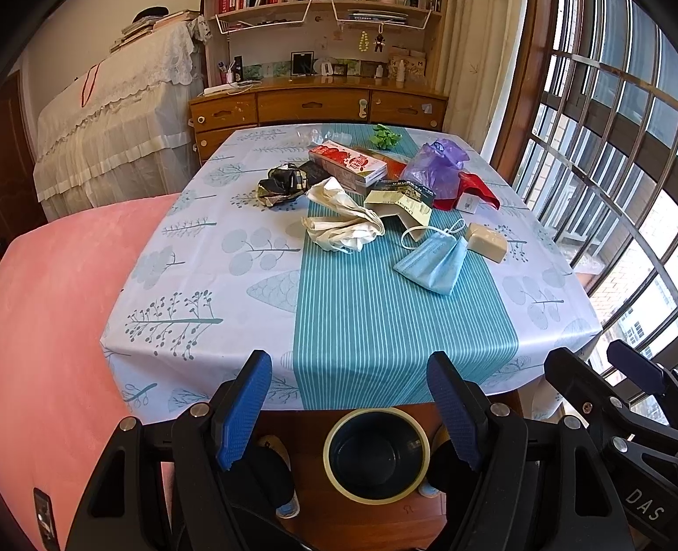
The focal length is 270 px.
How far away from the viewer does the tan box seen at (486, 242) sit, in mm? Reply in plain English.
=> Relative to the camera, the tan box seen at (486, 242) sits at a depth of 319 mm.
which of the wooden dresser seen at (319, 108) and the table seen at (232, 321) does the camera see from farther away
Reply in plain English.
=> From the camera's viewpoint, the farther of the wooden dresser seen at (319, 108) and the table seen at (232, 321) is the wooden dresser.
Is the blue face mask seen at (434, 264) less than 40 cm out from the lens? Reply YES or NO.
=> YES
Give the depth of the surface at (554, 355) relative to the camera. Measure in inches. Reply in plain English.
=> The range from the camera to the surface at (554, 355) is 4 in.
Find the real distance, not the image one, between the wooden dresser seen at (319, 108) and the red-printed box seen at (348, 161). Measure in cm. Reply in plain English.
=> The red-printed box seen at (348, 161) lies at a distance from the wooden dresser seen at (319, 108) of about 83 cm.
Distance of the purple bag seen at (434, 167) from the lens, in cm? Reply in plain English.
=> The purple bag seen at (434, 167) has a depth from the camera of 37 cm.
